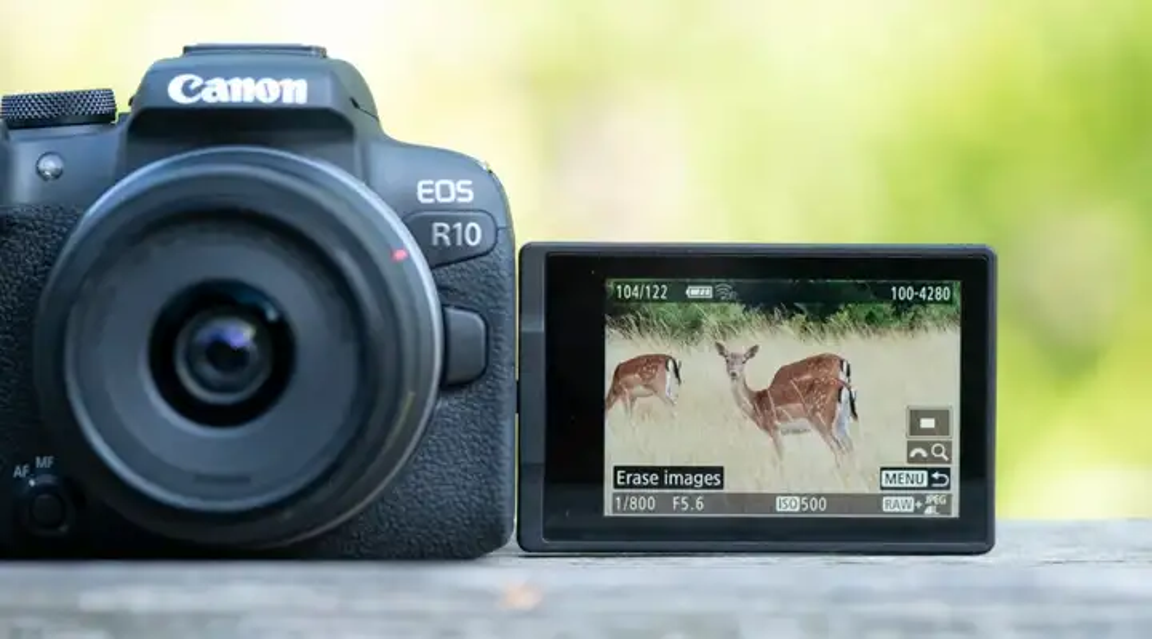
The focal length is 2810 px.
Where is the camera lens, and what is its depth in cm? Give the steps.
Position in the image: (239, 346)
Endpoints: (40, 404), (434, 289)
Size in pixels = √((434 − 40)² + (404 − 289)²) = 410 px
Real size ≈ 6.9 cm
Distance = focal length × real size / size in pixels = 2810 × 6.9 / 410 = 47.3 cm
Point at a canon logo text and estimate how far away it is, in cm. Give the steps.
Position in the image: (236, 90)
Endpoints: (168, 88), (306, 92)
Size in pixels = √((306 − 168)² + (92 − 88)²) = 138 px
Real size ≈ 2.3 cm
Distance = focal length × real size / size in pixels = 2810 × 2.3 / 138 = 46.8 cm
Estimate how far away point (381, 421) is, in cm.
46.7
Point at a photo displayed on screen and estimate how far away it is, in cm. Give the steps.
Position in the image: (781, 397)
Endpoints: (605, 397), (957, 397)
Size in pixels = 957 − 605 = 352 px
Real size ≈ 6.1 cm
Distance = focal length × real size / size in pixels = 2810 × 6.1 / 352 = 48.7 cm
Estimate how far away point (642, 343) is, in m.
0.49
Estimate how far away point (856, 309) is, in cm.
49.0
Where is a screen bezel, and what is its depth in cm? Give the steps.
Position in the image: (580, 397)
Endpoints: (522, 397), (992, 397)
Size in pixels = 992 − 522 = 470 px
Real size ≈ 8.2 cm
Distance = focal length × real size / size in pixels = 2810 × 8.2 / 470 = 49.0 cm
